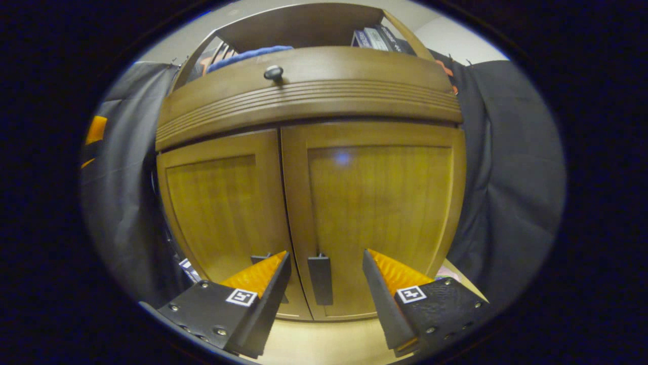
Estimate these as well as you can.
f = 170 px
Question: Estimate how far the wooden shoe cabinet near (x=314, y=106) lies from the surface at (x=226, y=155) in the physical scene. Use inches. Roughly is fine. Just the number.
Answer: 5

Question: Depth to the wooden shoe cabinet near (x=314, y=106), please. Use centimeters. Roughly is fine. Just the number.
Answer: 16

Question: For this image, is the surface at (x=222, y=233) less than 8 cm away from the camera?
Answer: Nope

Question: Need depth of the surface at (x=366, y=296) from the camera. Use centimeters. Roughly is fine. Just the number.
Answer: 23

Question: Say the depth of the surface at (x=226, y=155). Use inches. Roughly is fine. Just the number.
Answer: 7

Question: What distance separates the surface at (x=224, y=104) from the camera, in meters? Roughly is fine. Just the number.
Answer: 0.16

